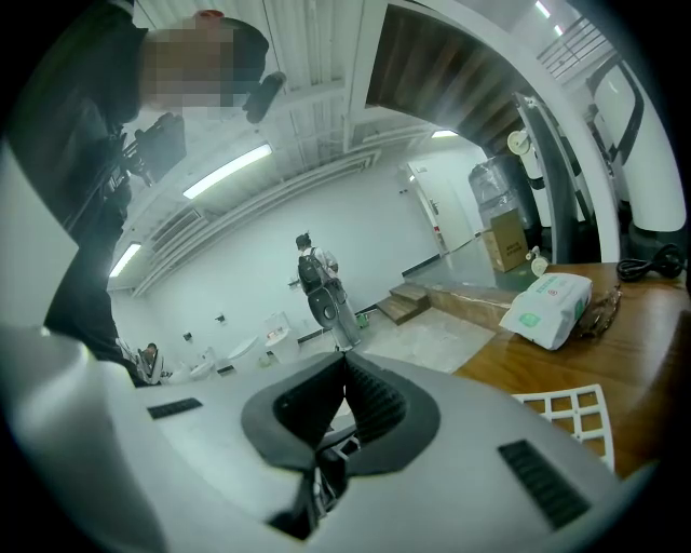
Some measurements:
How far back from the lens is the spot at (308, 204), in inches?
111.2 inches
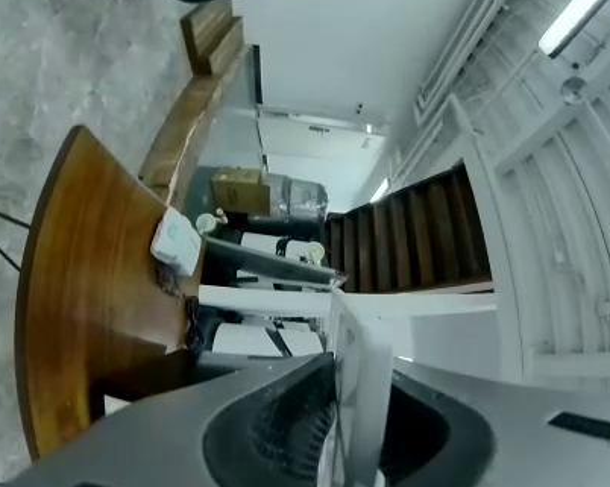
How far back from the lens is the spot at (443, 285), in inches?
78.6 inches
